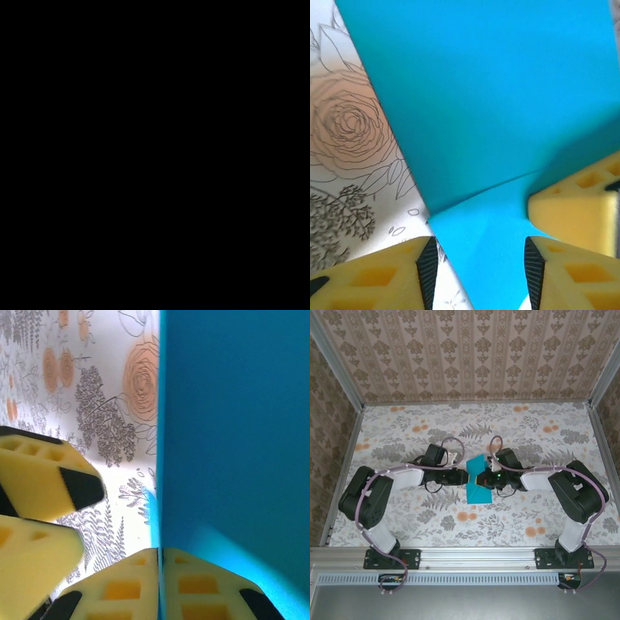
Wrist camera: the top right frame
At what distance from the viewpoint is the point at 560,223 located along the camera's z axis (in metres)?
0.109

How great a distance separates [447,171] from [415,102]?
1.37 inches

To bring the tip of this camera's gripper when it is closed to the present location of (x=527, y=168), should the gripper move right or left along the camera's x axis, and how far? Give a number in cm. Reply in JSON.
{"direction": "right", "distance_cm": 2.6}

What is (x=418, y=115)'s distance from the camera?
0.113 metres

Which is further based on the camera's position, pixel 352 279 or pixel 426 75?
pixel 426 75

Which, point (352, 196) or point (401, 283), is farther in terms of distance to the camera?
point (352, 196)

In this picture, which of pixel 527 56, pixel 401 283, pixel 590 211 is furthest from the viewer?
pixel 527 56

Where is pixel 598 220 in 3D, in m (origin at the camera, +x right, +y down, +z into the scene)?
(0.052, 0.026, 0.095)

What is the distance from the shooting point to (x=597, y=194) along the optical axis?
94mm

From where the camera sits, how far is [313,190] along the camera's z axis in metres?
0.092

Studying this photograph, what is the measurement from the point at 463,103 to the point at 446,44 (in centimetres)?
2.7

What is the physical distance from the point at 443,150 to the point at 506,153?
3.1 cm

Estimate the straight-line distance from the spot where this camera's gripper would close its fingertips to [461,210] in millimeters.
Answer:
33

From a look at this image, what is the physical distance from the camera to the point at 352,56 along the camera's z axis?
9.9 cm

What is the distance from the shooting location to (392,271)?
0.071 m

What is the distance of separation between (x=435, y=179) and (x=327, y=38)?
0.070 meters

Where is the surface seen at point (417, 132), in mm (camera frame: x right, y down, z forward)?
(-21, -10, 113)

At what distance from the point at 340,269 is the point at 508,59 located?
0.105 m

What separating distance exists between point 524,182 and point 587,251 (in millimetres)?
57

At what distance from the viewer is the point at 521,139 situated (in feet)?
0.409

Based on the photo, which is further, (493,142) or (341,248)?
(493,142)

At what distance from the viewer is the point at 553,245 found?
7.8 cm

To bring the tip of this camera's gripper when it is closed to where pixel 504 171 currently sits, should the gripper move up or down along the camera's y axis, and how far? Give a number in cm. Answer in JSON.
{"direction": "up", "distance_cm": 2.6}

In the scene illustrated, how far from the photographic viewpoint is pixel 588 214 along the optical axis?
97 mm

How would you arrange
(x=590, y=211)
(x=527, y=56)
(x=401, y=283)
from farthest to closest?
(x=527, y=56)
(x=590, y=211)
(x=401, y=283)

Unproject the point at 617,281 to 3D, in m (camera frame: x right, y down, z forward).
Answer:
(0.036, 0.030, 0.058)

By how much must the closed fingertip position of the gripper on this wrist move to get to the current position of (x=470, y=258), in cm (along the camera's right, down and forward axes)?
(-0.3, 1.9, 3.6)
